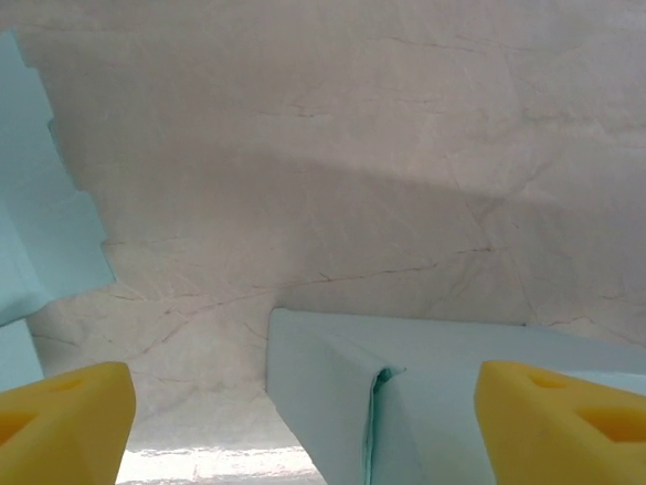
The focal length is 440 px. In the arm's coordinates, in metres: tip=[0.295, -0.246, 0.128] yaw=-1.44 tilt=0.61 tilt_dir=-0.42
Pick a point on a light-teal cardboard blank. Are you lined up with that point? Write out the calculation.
Light-teal cardboard blank: at (28, 231)
Where the gripper would land if lowered vertically: (218, 313)
Gap right in the picture ≈ -0.075 m
Gap up in the picture ≈ 0.036 m
Picture right, in the arm's axes = (cos(yaw), sin(yaw)) = (cos(-1.44), sin(-1.44)) = (0.130, -0.991)
Picture up, in the arm's axes = (-sin(yaw), cos(yaw)) = (0.991, 0.130)
Move = gap right × picture right + gap up × picture up = -0.075 × (0.130, -0.991) + 0.036 × (0.991, 0.130) = (0.026, 0.079) m
Target = tip + move = (0.295, -0.246) + (0.026, 0.079) = (0.321, -0.167) m
Length of the move = √(0.026² + 0.079²) = 0.083 m
Lined up (within 0.02 m)? 0.083 ≥ 0.02, so no
